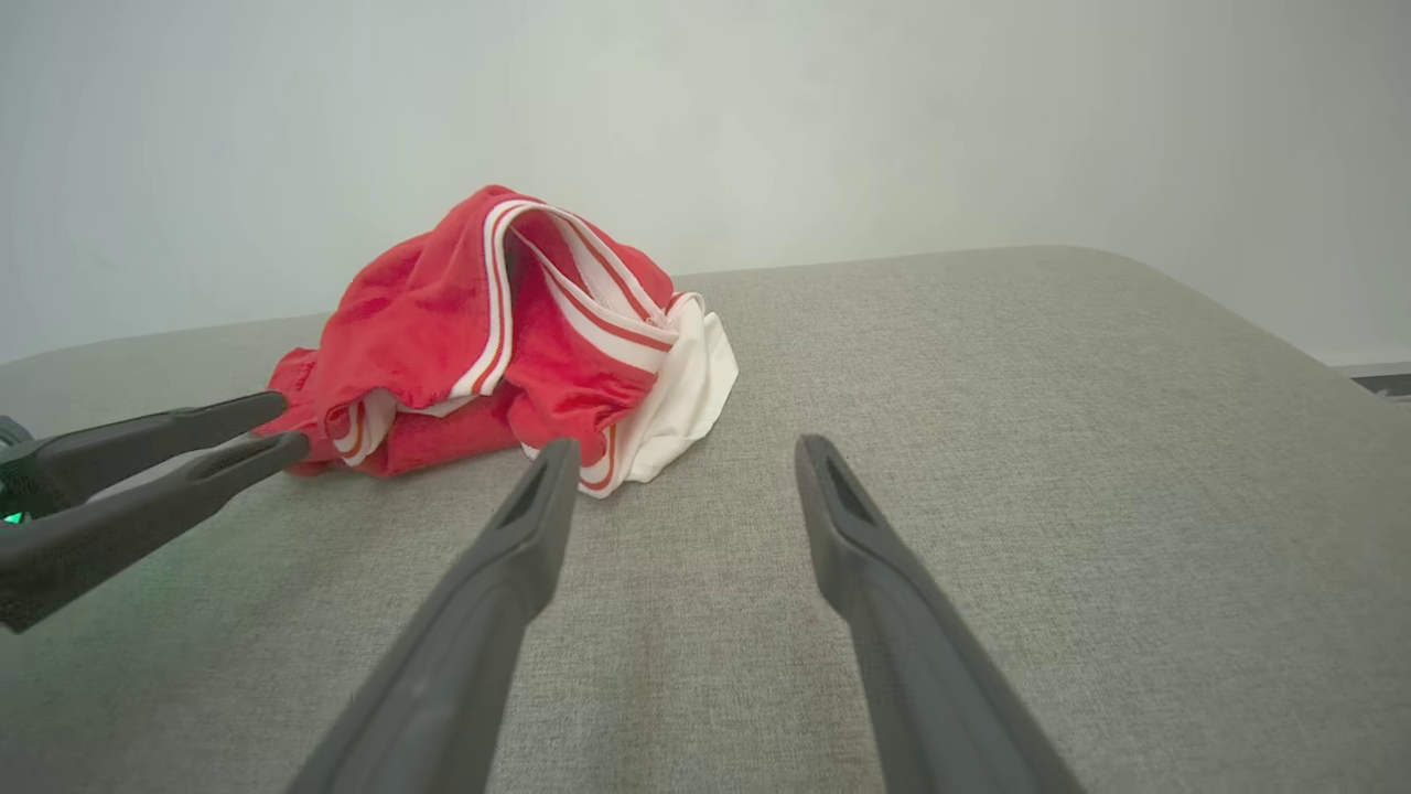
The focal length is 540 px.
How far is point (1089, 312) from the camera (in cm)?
32.7
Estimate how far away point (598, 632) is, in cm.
17.5
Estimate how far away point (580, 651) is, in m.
0.17
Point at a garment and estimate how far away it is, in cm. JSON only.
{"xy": [496, 332], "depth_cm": 22.1}
